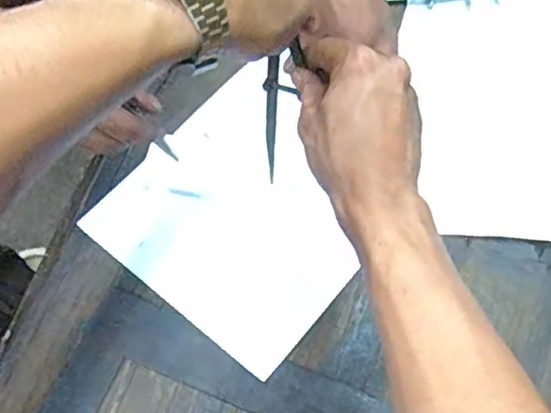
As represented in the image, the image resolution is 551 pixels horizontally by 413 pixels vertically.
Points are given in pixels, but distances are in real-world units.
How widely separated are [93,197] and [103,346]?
0.151 meters

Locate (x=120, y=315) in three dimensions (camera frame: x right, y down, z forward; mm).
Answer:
(-135, 95, 548)

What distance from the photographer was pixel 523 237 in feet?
1.920

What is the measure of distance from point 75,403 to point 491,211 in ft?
1.360

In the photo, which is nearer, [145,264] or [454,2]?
[145,264]

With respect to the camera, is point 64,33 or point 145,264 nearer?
point 64,33

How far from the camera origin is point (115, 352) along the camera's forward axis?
0.533 m

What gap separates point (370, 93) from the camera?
36.6 centimetres

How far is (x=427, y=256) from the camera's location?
0.318m

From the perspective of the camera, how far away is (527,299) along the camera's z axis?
562mm

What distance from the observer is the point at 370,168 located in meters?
0.359

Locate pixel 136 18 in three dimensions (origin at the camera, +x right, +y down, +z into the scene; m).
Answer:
(-0.055, -0.074, 0.254)

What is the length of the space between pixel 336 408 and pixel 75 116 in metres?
0.363

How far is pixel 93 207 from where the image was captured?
583 millimetres

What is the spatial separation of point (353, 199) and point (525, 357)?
0.939ft

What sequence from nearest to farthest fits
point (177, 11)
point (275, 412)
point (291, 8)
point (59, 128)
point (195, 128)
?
point (59, 128), point (177, 11), point (291, 8), point (275, 412), point (195, 128)

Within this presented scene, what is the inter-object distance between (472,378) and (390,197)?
12.0 cm

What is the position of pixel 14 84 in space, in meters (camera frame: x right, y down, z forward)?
(-0.087, -0.041, 0.216)

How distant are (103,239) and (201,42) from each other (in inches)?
13.13

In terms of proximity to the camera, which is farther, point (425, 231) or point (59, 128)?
point (425, 231)

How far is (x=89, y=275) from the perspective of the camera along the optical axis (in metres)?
0.560

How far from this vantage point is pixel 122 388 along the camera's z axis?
0.521 meters

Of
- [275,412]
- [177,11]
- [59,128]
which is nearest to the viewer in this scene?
[59,128]
